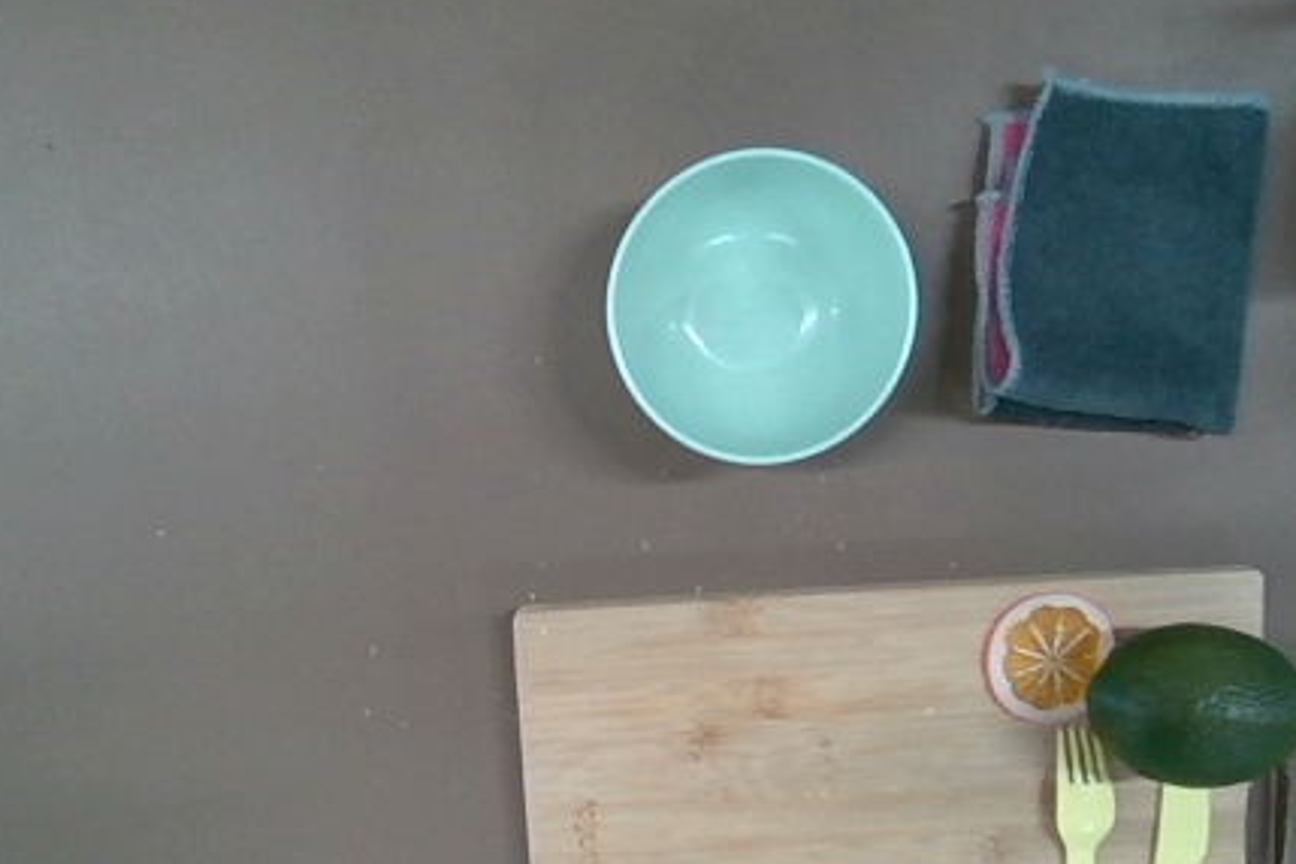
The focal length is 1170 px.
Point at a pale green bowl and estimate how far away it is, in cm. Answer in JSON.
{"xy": [765, 279], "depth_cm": 48.7}
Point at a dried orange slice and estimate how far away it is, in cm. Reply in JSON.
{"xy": [1046, 644], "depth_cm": 50.6}
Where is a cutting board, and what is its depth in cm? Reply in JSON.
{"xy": [777, 780], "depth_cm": 51.8}
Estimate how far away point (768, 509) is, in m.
0.515
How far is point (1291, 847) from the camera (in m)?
0.539
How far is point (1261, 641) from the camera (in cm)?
47.2
